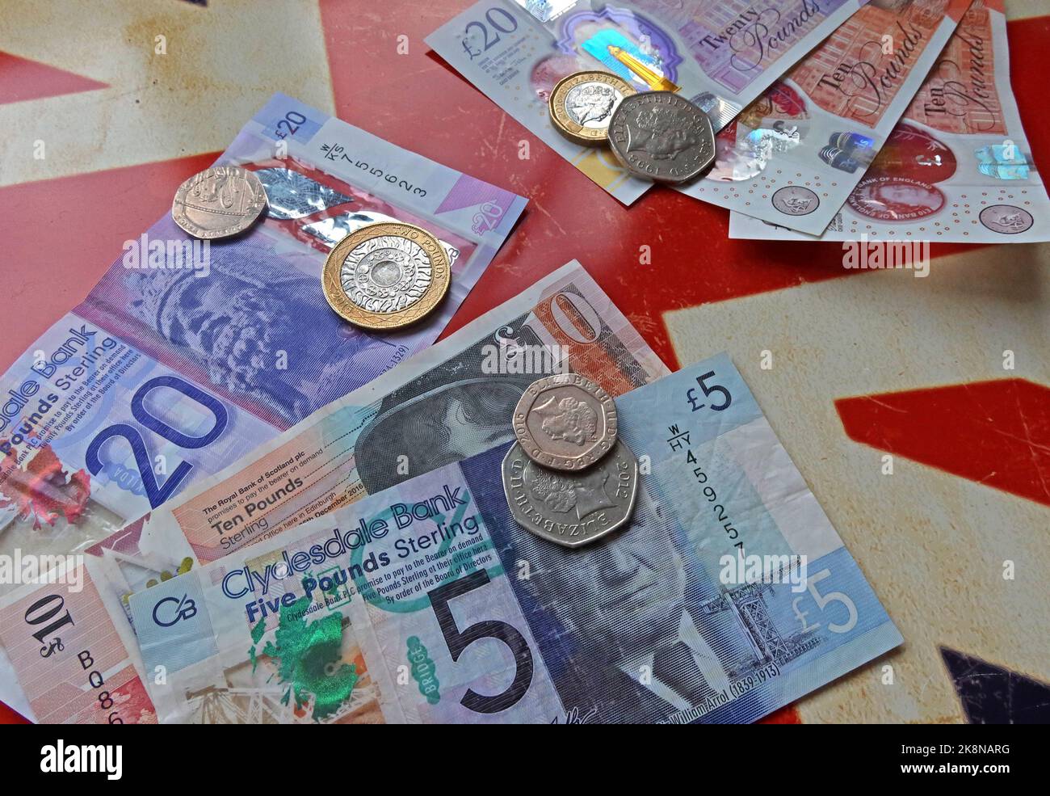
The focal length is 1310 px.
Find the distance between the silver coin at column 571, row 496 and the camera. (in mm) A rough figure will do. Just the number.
257

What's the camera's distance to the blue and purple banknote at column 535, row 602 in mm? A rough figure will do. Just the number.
250

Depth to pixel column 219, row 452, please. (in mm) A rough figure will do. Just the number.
267

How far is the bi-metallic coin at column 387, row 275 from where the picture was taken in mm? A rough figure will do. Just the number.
282

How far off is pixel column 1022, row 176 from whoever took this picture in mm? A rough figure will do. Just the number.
289

